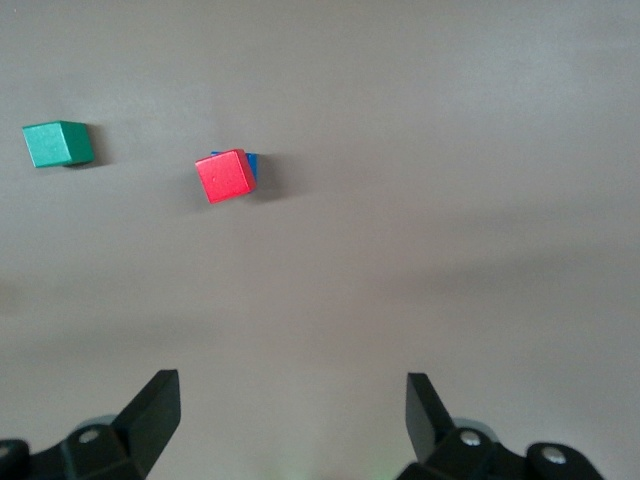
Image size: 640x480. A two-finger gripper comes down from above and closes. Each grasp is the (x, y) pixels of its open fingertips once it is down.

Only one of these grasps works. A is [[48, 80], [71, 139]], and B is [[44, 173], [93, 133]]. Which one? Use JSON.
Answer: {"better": "B", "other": "finger_hits_object"}

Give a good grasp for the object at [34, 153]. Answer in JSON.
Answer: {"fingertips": [[50, 110], [76, 179]]}

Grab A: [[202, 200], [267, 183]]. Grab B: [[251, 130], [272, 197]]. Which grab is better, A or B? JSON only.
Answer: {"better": "A", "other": "slips"}

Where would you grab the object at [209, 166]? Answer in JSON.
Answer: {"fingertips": [[218, 146], [243, 202]]}

